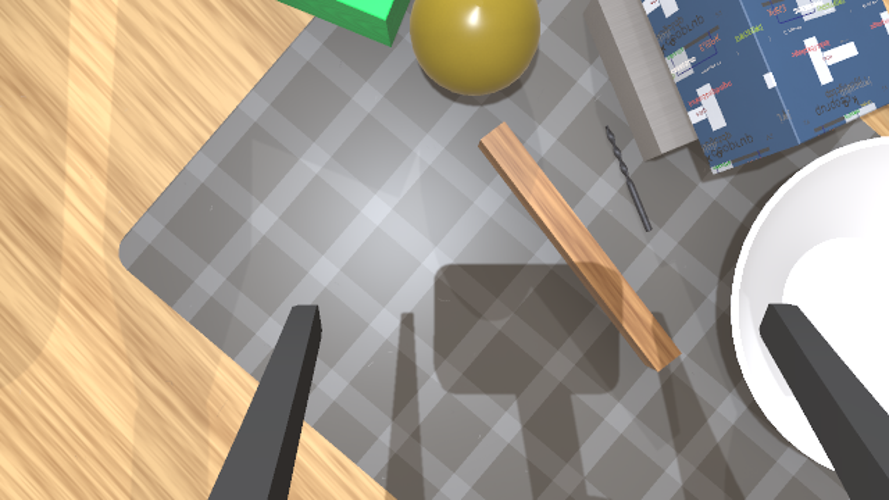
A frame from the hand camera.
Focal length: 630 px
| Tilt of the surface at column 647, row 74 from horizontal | 0 deg |
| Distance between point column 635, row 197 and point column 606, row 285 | 0.051 metres |
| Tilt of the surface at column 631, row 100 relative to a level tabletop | 89 deg |
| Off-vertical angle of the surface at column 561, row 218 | 90 deg |
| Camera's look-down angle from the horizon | 89 deg |
